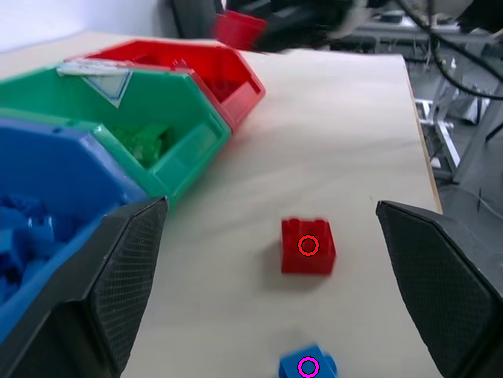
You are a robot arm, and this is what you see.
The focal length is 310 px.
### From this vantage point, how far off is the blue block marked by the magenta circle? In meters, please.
0.135

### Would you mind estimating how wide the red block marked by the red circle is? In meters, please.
0.032

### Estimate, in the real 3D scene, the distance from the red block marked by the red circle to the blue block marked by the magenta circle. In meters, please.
0.074

